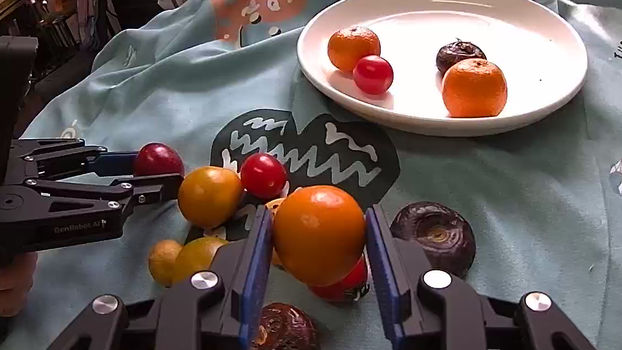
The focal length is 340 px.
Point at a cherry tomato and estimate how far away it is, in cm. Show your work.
Location: (372, 74)
Edge pixels: (354, 65), (390, 85)
Size in pixels = √((390 − 354)² + (85 − 65)²) = 41 px
Physical size ≈ 3.1 cm
Distance = focal length × physical size ÷ size in pixels = 340 × 3.1 ÷ 41 = 25.7 cm
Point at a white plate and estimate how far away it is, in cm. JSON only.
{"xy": [537, 27], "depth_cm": 28.3}
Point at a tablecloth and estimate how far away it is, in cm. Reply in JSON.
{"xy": [576, 211], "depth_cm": 14.6}
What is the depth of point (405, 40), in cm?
31.9
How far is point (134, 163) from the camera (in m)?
0.23
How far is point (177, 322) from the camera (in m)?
0.06
